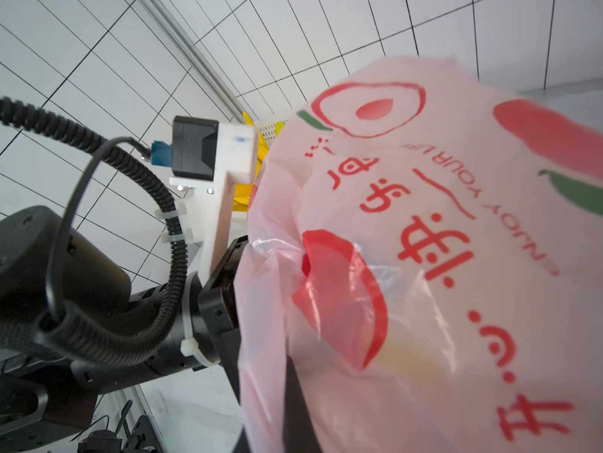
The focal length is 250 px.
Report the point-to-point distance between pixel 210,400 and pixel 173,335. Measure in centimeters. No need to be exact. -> 39 cm
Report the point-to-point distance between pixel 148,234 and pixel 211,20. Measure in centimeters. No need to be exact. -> 51 cm
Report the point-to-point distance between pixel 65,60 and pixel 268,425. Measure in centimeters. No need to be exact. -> 75 cm
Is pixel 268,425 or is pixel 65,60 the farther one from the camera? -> pixel 65,60
